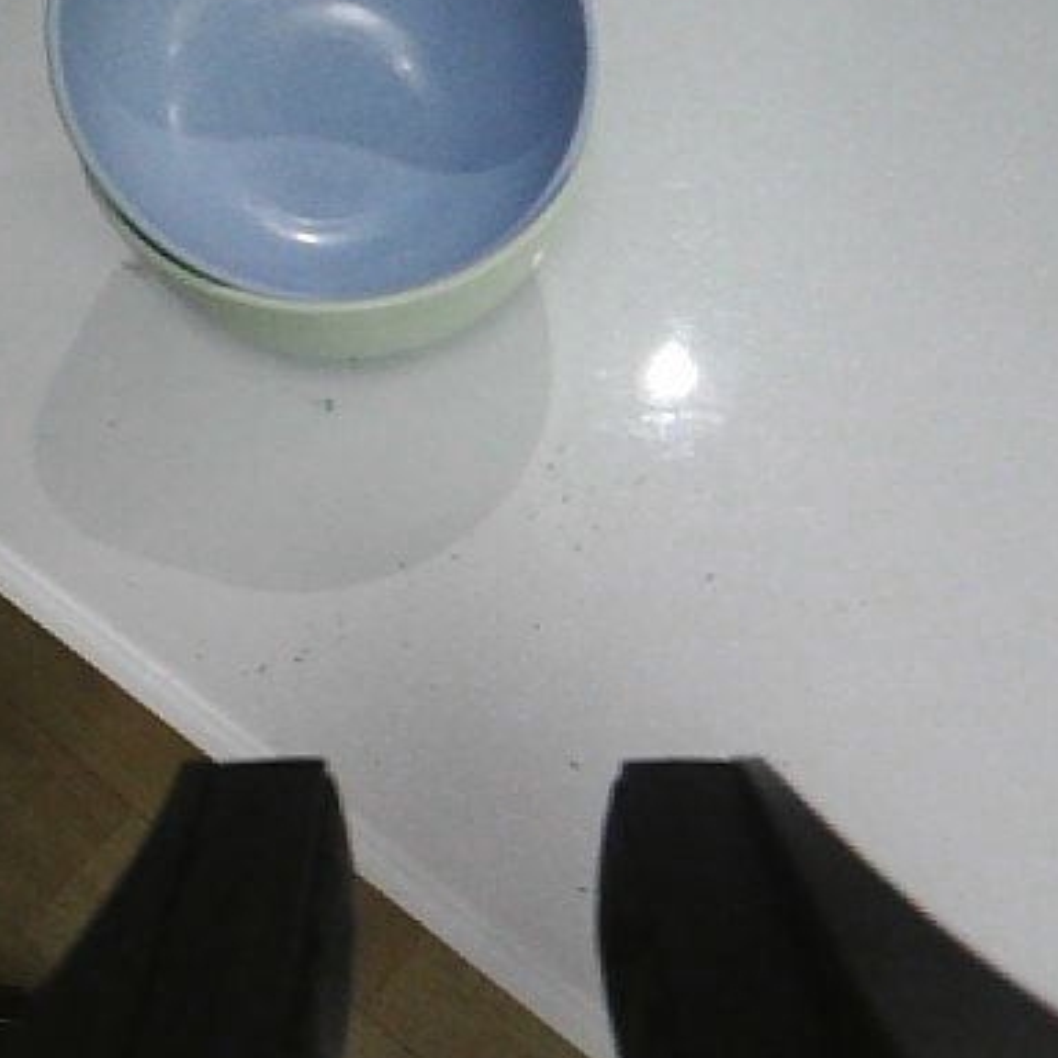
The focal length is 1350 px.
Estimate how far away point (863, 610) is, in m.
0.35
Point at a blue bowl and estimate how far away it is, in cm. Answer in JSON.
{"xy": [320, 67], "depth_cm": 39.0}
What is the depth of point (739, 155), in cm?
41.5
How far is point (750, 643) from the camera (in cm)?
34.3
